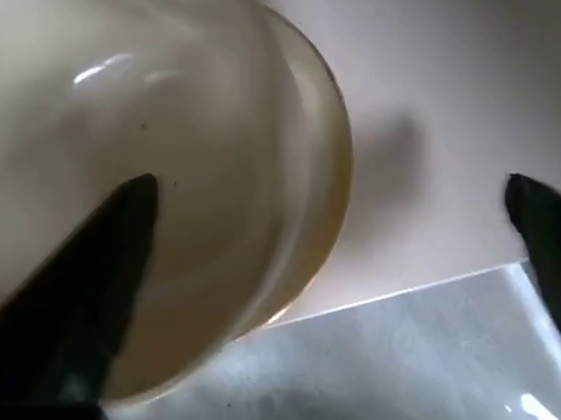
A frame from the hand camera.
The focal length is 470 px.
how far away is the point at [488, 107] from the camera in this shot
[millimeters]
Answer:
170 mm
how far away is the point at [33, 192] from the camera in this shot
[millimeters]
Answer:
176 mm
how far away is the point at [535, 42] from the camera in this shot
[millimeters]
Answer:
166 mm
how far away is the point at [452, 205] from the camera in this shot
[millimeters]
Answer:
173 mm
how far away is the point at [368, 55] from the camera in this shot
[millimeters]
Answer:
181 mm
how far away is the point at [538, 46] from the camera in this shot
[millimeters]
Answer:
166 mm
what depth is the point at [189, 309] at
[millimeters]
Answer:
165 mm
